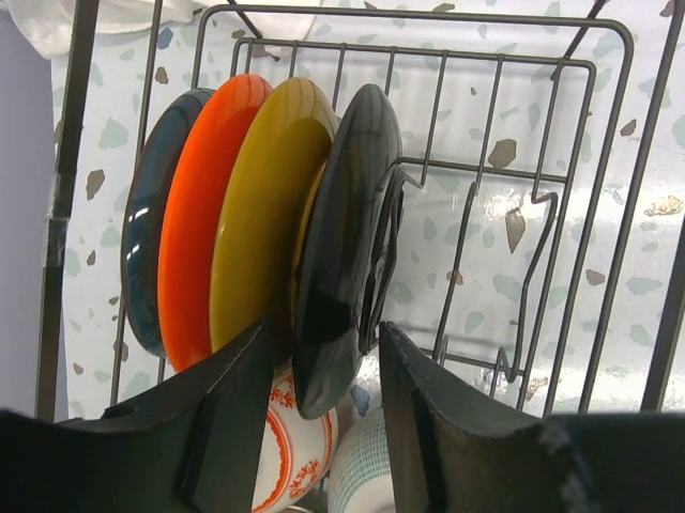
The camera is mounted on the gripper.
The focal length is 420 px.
Input: As seen in the photo, which lies farther from the camera: point (334, 306) or point (417, 423)?
Output: point (334, 306)
Input: As seen in the photo, which lies farther from the camera: point (637, 309) or point (127, 250)?
Output: point (637, 309)
Input: As seen in the photo, which lies farther from the camera: point (236, 106) or point (542, 151)?
Output: point (542, 151)
Input: How far would I have to move to get from point (542, 151) to point (202, 399) in a straight line? Measure in metres. Digits only.
Output: 0.229
